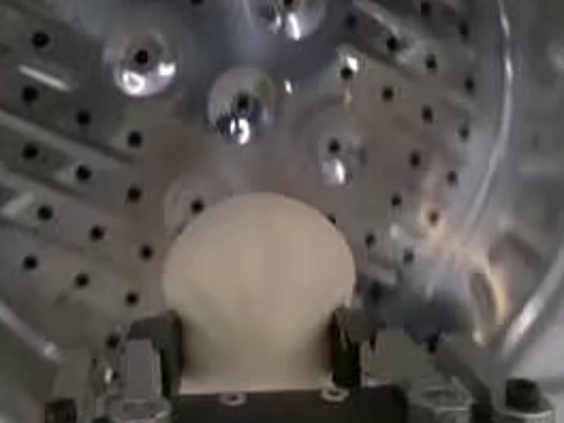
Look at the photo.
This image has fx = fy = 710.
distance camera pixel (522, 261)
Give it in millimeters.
308 millimeters
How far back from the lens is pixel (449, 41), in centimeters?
32.0 centimeters
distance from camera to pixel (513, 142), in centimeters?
32.3 centimeters
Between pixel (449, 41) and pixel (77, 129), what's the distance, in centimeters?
16.8 centimeters
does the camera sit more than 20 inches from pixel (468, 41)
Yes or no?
no
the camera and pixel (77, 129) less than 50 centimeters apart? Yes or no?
yes
